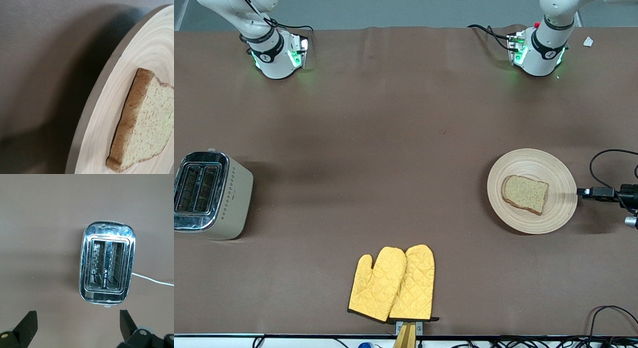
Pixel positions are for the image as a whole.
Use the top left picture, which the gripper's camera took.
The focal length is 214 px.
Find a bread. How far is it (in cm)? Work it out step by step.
Location: (145, 122)
Opposite edges: (131, 166), (160, 81)
Size in pixels = sqrt((160 - 131)**2 + (166 - 81)**2) = 90 px
Actual size ~ 11.0 cm
Distance from the camera = focal length * actual size / size in pixels = 214 * 11.0 / 90 = 26.2 cm
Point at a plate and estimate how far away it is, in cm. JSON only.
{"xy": [154, 64], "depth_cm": 25.9}
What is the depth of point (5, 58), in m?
0.132
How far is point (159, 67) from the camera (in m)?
0.275
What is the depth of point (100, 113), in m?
0.180
